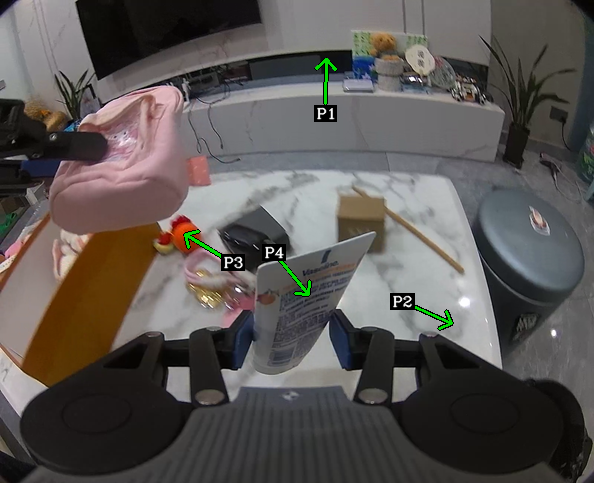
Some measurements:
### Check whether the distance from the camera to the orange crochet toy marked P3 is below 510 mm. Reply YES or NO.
YES

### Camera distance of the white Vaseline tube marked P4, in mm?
The depth is 110 mm.

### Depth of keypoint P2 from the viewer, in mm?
Keypoint P2 sits about 264 mm away.

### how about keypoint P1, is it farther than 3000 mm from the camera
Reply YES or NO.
NO

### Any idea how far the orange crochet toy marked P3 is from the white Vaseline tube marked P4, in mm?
Close to 306 mm.

